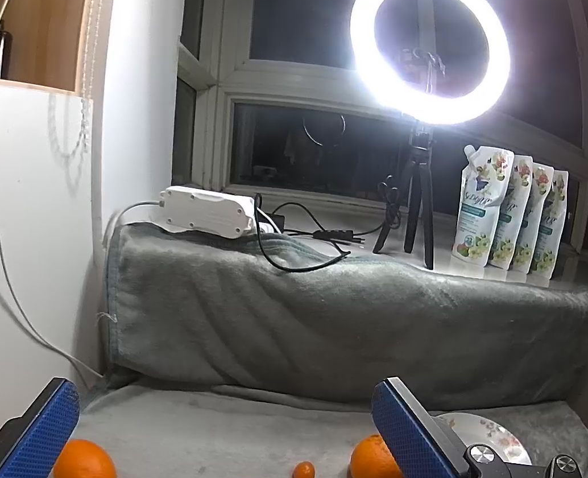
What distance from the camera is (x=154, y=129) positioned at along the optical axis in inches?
21.84

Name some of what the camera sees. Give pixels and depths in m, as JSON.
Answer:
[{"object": "big orange", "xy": [85, 476], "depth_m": 0.206}, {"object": "tiny kumquat", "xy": [304, 474], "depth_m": 0.303}, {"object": "power strip", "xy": [207, 211], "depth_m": 0.430}]

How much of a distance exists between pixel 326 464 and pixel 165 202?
0.389 metres

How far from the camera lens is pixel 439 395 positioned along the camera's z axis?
1.459ft

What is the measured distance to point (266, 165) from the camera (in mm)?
1185

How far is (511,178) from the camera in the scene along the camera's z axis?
1.988 feet

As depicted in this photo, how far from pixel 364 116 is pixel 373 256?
836 mm

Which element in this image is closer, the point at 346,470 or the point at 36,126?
the point at 36,126

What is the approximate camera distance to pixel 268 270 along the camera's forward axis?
404 mm

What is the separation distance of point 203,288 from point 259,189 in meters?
0.800

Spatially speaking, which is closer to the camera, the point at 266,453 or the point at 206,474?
the point at 206,474

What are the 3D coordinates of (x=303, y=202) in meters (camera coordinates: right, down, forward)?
(0.034, -0.125, 1.188)

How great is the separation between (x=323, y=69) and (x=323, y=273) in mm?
894

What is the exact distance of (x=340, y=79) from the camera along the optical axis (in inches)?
42.49

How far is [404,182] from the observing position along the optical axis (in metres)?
0.516

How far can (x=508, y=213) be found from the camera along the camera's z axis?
60.3 centimetres

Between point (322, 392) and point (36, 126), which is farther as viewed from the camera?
point (322, 392)

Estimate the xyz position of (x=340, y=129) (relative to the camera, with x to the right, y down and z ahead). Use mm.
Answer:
(170, -380, 1171)
